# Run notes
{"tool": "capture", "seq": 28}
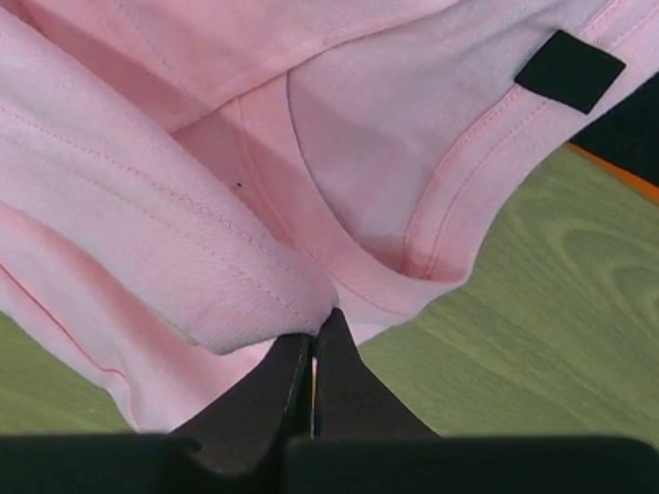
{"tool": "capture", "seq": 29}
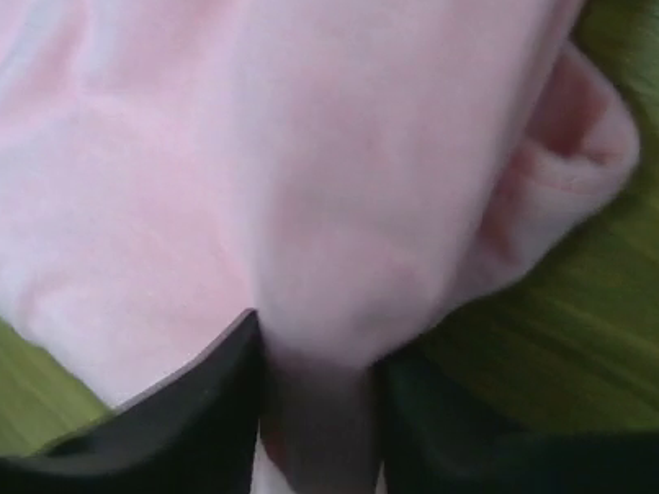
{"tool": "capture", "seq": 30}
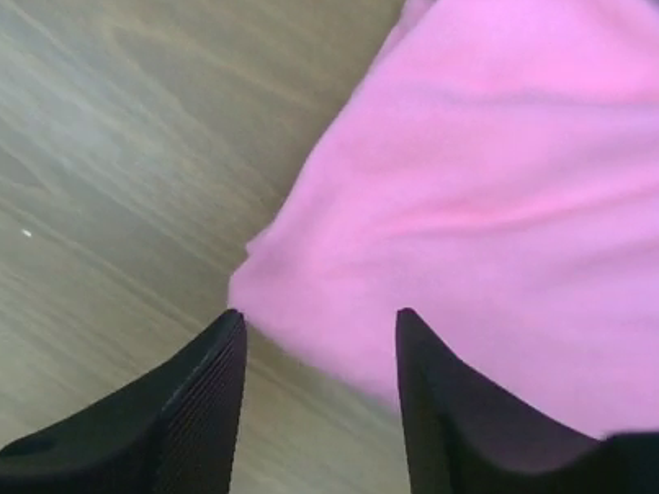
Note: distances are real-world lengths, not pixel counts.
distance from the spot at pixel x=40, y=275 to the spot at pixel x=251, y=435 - 114 mm
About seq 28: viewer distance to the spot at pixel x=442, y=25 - 155 mm
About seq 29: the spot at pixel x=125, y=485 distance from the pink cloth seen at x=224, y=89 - 93 mm
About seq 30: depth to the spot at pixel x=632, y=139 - 247 mm
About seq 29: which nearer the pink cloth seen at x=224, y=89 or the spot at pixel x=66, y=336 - the pink cloth seen at x=224, y=89
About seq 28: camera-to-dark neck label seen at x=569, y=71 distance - 154 mm
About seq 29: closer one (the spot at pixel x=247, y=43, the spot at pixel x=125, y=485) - the spot at pixel x=125, y=485
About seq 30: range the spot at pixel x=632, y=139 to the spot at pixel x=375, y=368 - 133 mm
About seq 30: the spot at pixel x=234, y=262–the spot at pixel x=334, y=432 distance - 87 mm
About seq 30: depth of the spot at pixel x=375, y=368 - 244 mm
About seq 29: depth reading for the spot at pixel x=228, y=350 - 119 mm
